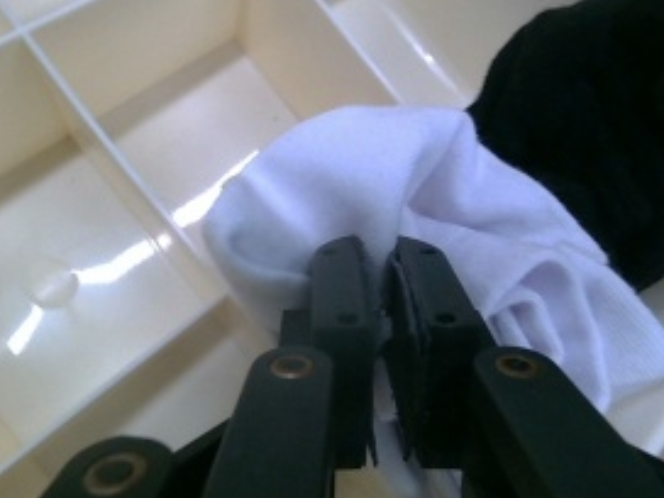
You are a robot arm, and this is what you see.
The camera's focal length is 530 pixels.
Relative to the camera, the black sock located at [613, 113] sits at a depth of 4.7 inches.
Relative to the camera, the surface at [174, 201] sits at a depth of 5.9 inches.
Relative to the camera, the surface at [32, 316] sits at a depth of 5.3 inches.
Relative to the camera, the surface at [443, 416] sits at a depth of 2.9 inches.
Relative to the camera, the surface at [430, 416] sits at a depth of 2.9 inches.
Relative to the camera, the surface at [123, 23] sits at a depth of 4.6 inches.
